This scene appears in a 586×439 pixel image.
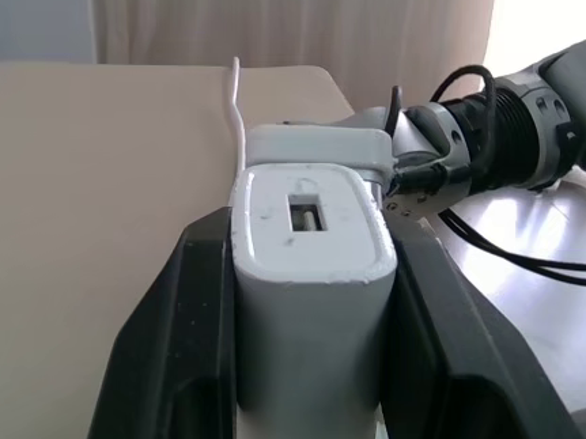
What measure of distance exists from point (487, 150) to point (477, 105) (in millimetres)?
27

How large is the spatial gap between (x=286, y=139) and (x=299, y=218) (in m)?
0.04

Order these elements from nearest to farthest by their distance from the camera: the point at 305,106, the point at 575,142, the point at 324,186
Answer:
1. the point at 324,186
2. the point at 575,142
3. the point at 305,106

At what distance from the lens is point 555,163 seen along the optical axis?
0.28m

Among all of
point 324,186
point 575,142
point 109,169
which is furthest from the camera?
point 109,169

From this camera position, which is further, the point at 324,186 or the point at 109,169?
the point at 109,169

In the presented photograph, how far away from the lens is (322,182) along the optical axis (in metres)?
0.09

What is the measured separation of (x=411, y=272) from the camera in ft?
0.24

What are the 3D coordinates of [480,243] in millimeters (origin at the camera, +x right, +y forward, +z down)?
(105, 312, 13)

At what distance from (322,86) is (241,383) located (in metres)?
0.58

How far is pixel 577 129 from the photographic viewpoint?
278 mm

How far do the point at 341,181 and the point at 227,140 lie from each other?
0.38 meters

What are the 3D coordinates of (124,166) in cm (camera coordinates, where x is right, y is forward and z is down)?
(-13.1, 40.6, -4.1)

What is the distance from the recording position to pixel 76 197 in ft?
1.18

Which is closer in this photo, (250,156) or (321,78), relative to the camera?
(250,156)

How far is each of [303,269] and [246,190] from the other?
2.3 cm

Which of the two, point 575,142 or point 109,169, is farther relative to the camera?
point 109,169

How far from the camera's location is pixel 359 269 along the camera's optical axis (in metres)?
0.07

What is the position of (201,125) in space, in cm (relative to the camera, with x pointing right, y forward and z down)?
(-8.5, 49.0, -8.7)

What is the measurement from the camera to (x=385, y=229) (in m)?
0.08

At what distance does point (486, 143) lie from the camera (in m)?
0.28

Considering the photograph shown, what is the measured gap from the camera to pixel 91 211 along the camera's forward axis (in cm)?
34.4
